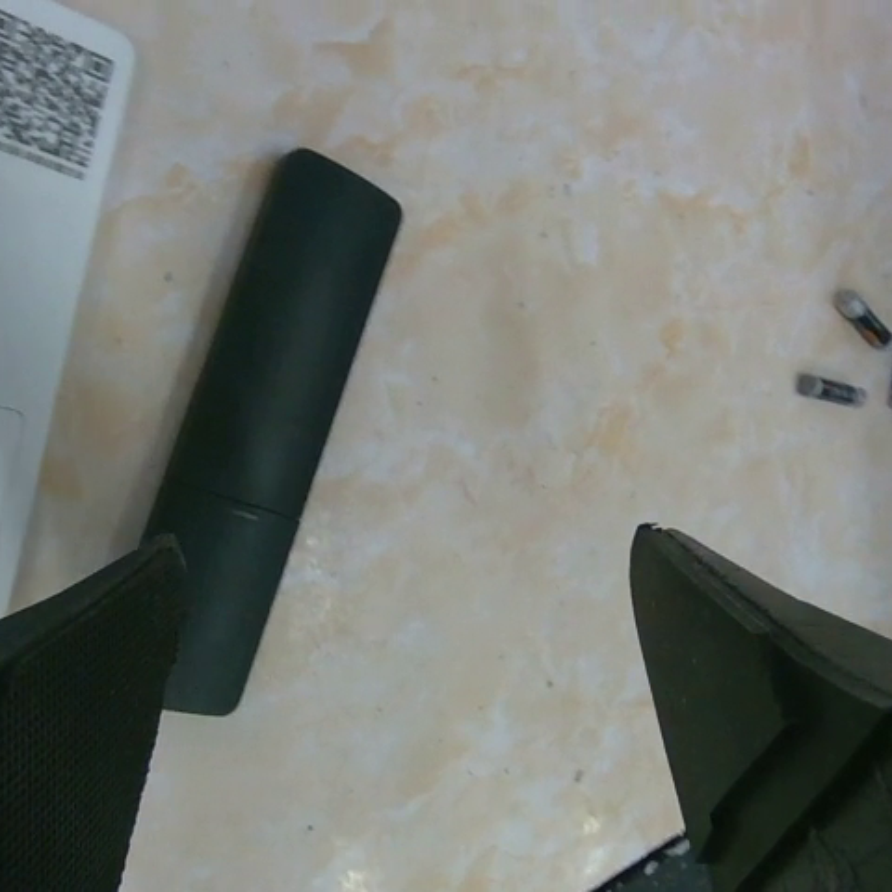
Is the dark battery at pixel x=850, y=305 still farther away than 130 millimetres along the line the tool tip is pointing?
yes
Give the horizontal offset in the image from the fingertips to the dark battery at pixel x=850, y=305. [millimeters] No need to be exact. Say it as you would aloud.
right by one hundred ninety-eight millimetres
